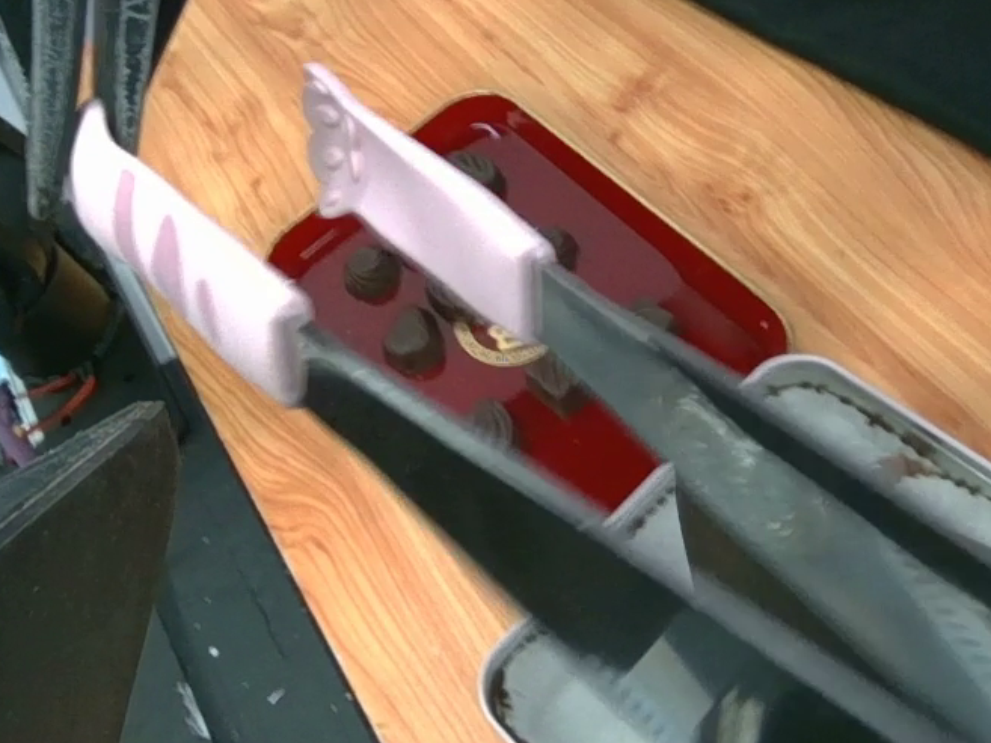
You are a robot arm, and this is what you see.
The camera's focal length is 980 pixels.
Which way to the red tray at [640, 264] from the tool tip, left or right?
Confirmed: right.
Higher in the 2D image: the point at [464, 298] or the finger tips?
The point at [464, 298] is higher in the 2D image.
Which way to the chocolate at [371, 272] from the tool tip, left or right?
Confirmed: left.
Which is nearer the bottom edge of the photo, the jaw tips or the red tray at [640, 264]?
The jaw tips are closer to the bottom edge than the red tray at [640, 264].
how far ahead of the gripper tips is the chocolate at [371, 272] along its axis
Close to 254 mm.
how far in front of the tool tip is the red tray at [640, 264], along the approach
Still 236 mm.
